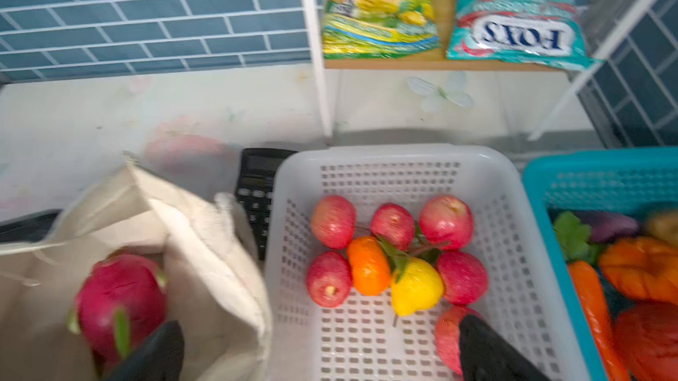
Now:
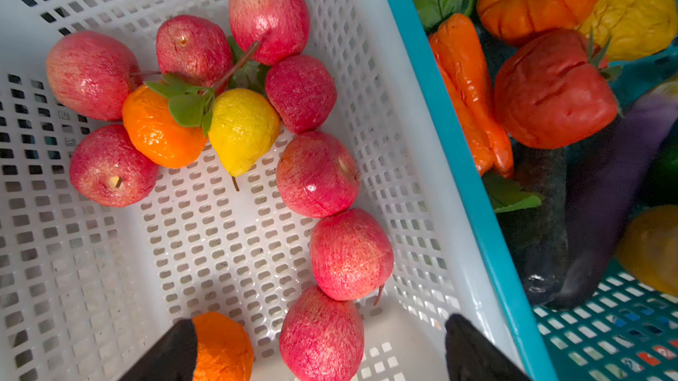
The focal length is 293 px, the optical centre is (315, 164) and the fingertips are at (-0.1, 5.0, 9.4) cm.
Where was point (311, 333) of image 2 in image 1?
out of view
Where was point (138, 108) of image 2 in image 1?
[365, 252]
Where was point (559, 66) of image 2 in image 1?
[674, 334]
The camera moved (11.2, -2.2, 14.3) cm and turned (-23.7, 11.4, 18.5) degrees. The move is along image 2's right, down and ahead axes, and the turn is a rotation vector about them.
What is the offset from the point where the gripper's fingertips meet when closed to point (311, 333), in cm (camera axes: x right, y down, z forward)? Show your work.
In image 1: out of view, so can't triangulate
Depth by eye ≈ 18.8 cm
Right of the camera ≈ -0.3 cm
Down from the camera ≈ 10.2 cm
From the fingertips = (right, down, depth) - fingertips = (-0.3, 10.2, 18.8) - (-0.1, 5.0, 9.4) = (-0.2, 5.2, 9.4) cm
Between the fingers? no
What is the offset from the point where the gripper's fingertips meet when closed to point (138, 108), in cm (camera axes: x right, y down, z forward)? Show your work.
In image 1: (365, 252)
Lens distortion: small
With the camera's turn undone = (365, 252) rotated by (23.7, -11.4, -18.5) degrees = (311, 119)
Disparity in x = 311 - 138 = 173 px
Pixels from centre = 311 - 315 = -4 px
Depth = (focal length * move right - pixels from centre * move ahead) / disparity = (293 * 11.2 - (-4) * 14.3) / 173 = (3281.6 - (-57.2)) / 173 = 3338.8 / 173 = 19.3 cm
Right of the camera ≈ -11.7 cm
Down from the camera ≈ -3.5 cm
From the fingertips = (right, down, depth) - fingertips = (-11.7, -3.5, 19.3) - (-0.1, 5.0, 9.4) = (-11.6, -8.5, 9.9) cm
Between the fingers? no
